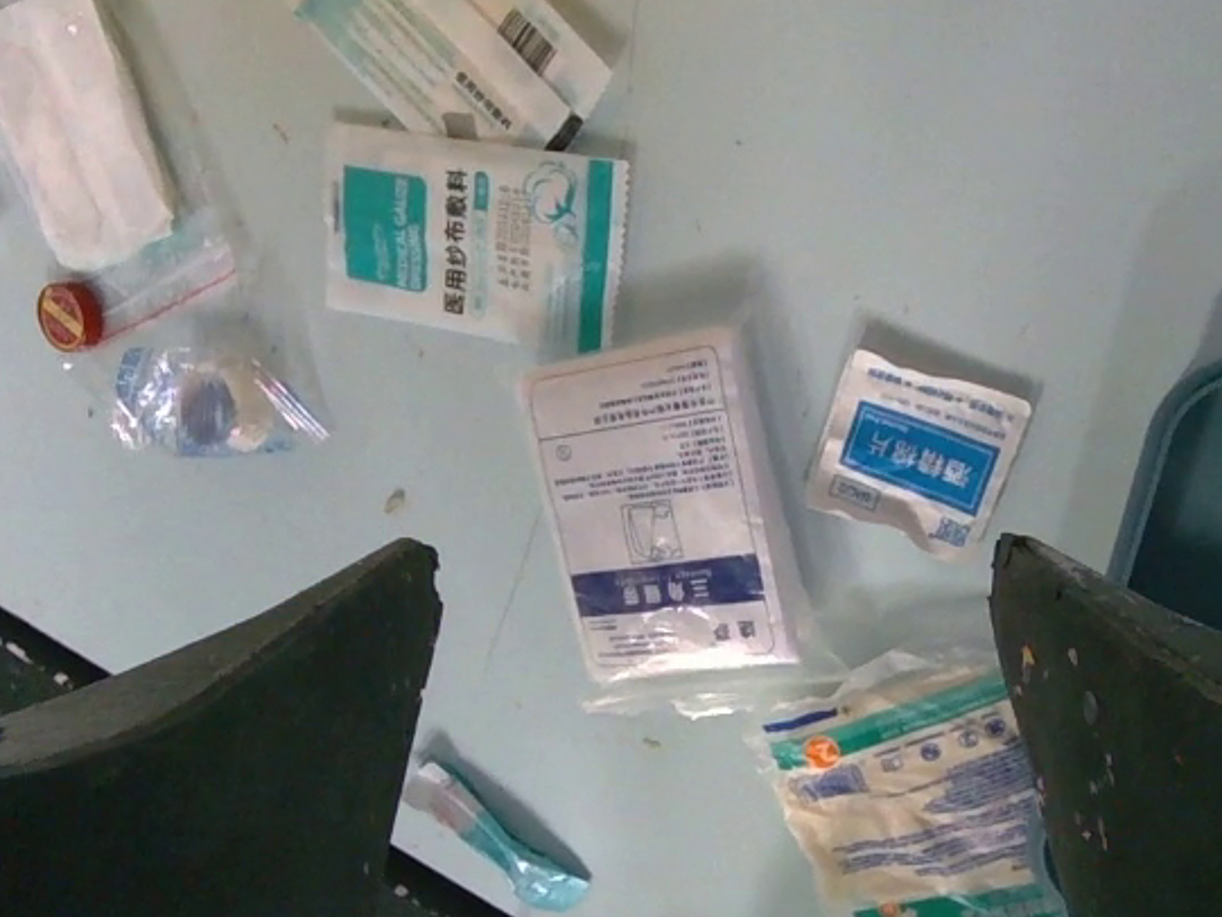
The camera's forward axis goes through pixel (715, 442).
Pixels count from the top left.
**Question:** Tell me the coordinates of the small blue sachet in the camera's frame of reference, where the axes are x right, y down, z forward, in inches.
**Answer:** (2.2, 0.1, 10.4)

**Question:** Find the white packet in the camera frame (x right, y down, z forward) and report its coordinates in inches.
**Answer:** (-0.5, 0.6, 10.7)

